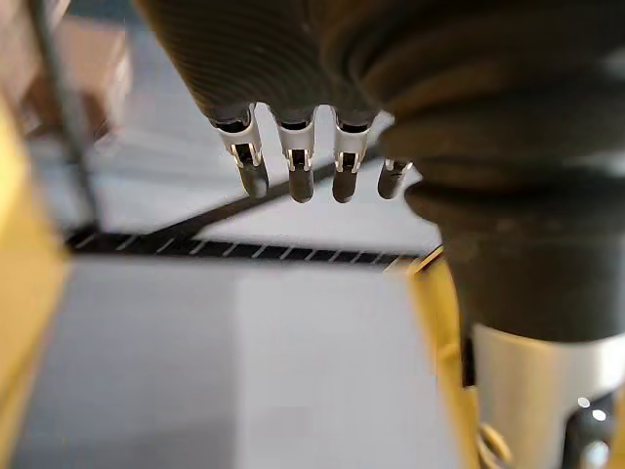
Operator: How far from the camera would you say the point at column 166, row 388 is? A rough figure will do.
Robot: Roughly 23 in.
Operator: Which would the camera see as farther away: the point at column 241, row 65 or the point at column 225, row 430?
Robot: The point at column 225, row 430 sits farther back.
Operator: Out of the point at column 251, row 297 and the point at column 303, row 158, which is closer in?
Robot: Looks like the point at column 303, row 158.
Operator: Which lies at the greater depth: the point at column 231, row 359 or the point at column 174, row 442?
Robot: It would be the point at column 231, row 359.
Operator: dist the point at column 241, row 65 to the point at column 225, row 430? A rough figure will do.
Robot: They're about 27 in apart.
Operator: What's the spatial distance between the point at column 231, row 359 and the point at column 174, row 442? A rough figure will do.
Robot: Just about 7 in.
